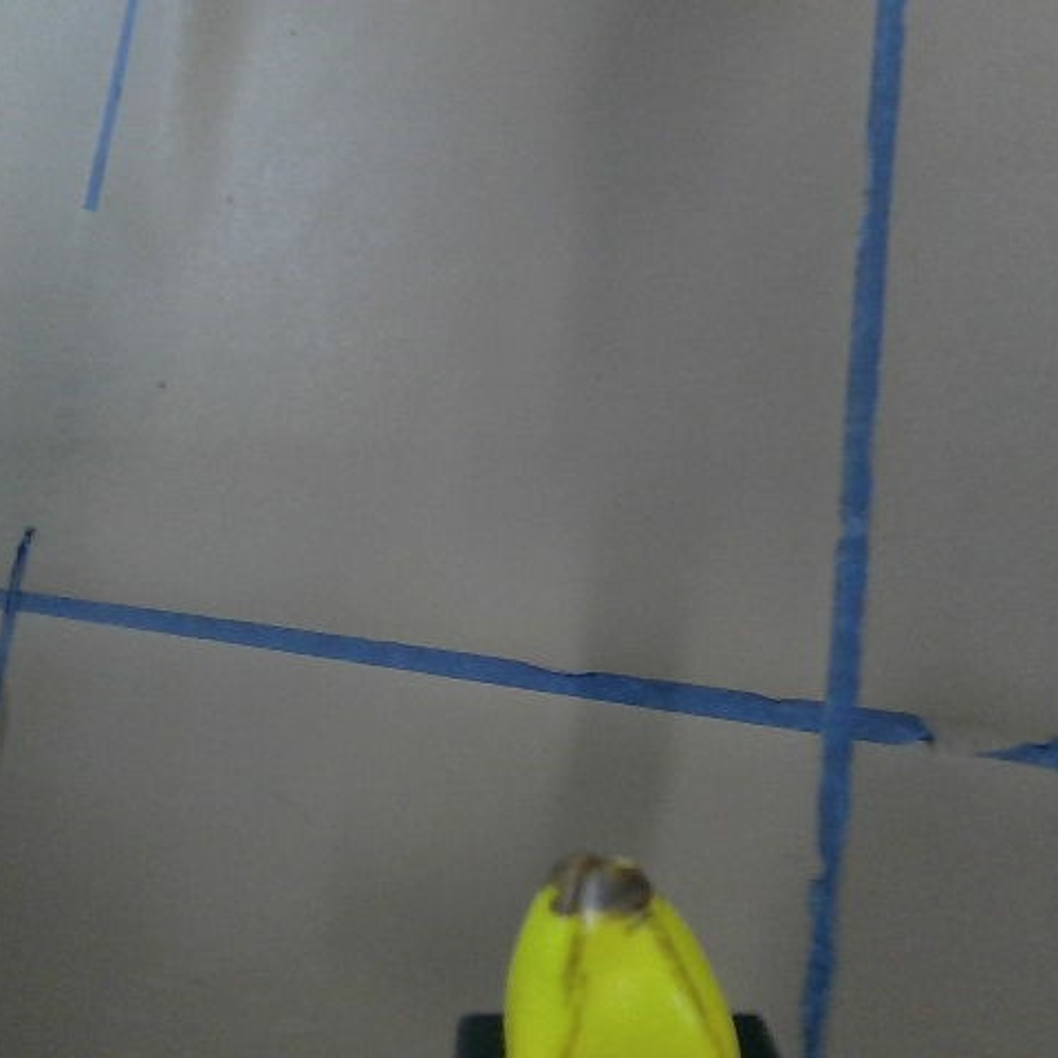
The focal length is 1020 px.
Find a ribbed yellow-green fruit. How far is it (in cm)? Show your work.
Position in the image: (611, 979)
Opposite edges: (512, 956), (706, 956)
Apparent size = 706 - 512 = 194 px
Real size ~ 2.5 cm
Depth = focal length * real size / apparent size = 1020 * 2.5 / 194 = 13.1 cm
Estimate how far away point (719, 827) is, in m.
0.330
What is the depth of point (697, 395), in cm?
36.1
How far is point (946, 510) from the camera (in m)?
0.316
